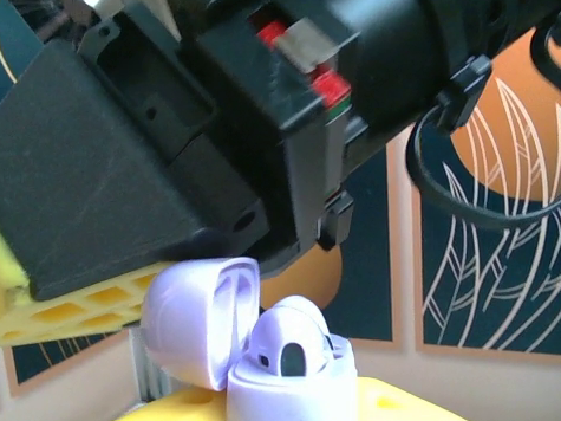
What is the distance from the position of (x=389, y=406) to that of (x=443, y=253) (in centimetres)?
56.5

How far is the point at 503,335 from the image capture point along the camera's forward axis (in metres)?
0.588

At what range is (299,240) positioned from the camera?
0.112 metres

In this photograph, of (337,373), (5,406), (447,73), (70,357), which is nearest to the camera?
(337,373)

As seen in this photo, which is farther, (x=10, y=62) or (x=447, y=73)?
(x=10, y=62)

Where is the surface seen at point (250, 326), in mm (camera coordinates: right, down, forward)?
(-5, 20, 78)

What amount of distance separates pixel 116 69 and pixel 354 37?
5.9 cm

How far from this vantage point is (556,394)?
570mm

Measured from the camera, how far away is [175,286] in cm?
7.1

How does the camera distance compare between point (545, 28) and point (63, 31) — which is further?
point (63, 31)

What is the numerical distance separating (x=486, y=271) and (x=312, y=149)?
57.5 cm

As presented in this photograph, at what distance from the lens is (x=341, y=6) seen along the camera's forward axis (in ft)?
0.340

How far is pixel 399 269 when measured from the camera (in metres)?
0.631

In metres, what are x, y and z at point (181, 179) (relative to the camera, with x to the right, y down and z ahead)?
(-0.020, -0.006, 0.096)

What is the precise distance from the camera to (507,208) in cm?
57.1

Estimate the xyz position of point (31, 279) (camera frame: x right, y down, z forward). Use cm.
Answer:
(-4.7, 1.3, 8.7)

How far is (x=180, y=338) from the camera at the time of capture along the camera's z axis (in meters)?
0.070

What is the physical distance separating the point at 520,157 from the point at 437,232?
133 millimetres

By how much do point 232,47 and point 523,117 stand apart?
0.563m

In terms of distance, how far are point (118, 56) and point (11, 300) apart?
0.059 metres

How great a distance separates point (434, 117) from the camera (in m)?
0.127

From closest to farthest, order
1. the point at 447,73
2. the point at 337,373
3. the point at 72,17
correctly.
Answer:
the point at 337,373 → the point at 447,73 → the point at 72,17

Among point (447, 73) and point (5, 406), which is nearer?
point (447, 73)
